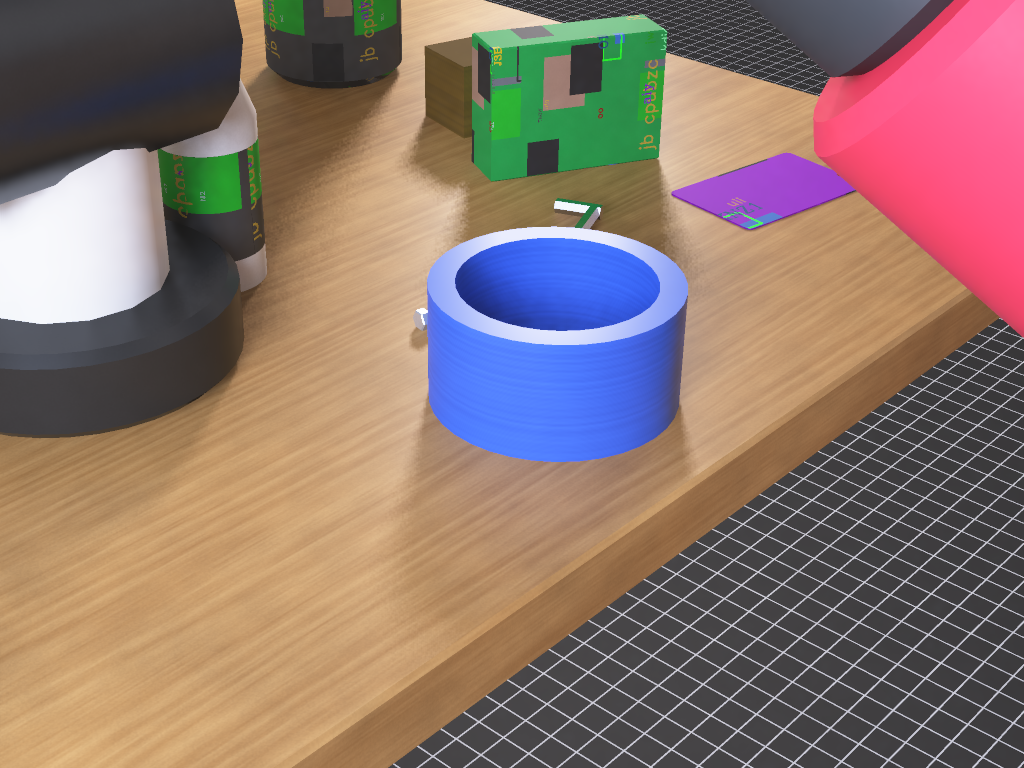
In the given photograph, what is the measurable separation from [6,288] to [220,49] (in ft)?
0.38

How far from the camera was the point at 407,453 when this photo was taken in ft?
1.89

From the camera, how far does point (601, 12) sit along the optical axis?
299.4 centimetres

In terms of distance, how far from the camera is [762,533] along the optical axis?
1.56m

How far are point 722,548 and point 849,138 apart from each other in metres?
1.31

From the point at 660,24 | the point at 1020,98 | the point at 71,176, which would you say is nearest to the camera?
the point at 1020,98

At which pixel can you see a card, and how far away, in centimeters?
[766,190], 78.2 centimeters

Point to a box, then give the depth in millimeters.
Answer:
(567,96), 780 millimeters

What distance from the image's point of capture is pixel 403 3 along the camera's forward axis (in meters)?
1.04

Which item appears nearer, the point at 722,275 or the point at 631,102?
the point at 722,275

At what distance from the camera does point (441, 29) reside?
39.07 inches

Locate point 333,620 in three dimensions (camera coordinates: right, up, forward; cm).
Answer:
(-5.5, -7.3, 49.3)

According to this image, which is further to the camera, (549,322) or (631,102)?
(631,102)

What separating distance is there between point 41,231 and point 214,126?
79 mm

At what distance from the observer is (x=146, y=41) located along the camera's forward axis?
54.4 centimetres

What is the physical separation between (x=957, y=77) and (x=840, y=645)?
1.24 m

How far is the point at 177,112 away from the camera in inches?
22.39

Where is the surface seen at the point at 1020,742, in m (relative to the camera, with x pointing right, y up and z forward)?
(0.420, -0.296, 1.313)

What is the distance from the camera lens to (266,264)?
0.70 meters
